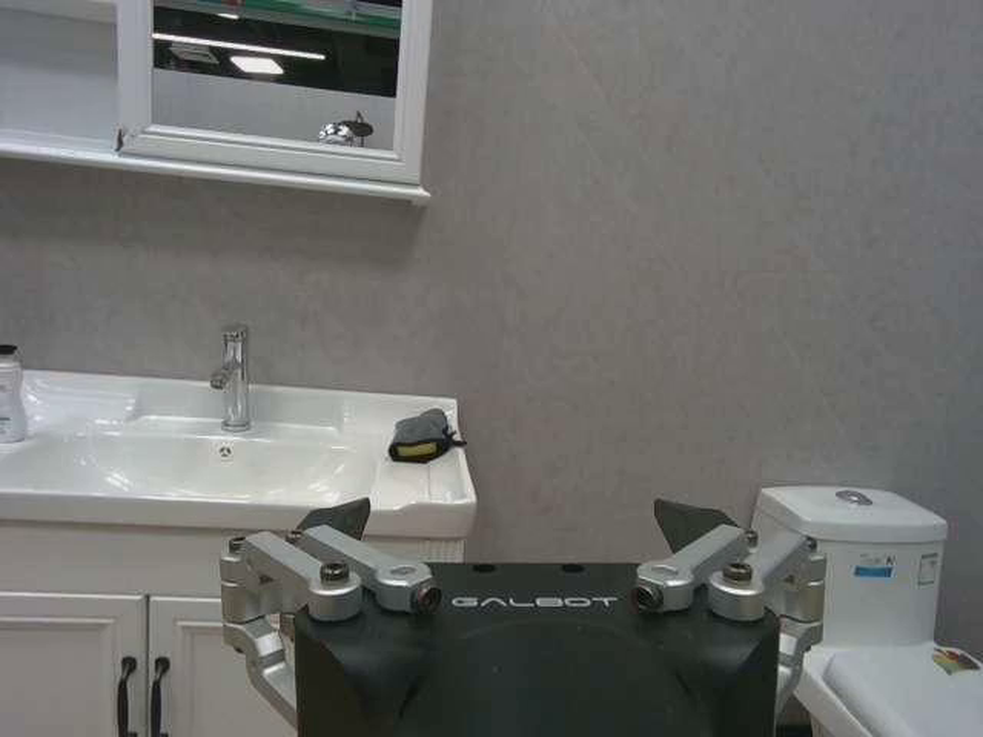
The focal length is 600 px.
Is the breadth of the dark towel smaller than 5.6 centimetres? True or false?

False.

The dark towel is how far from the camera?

Roughly 93.9 centimetres.

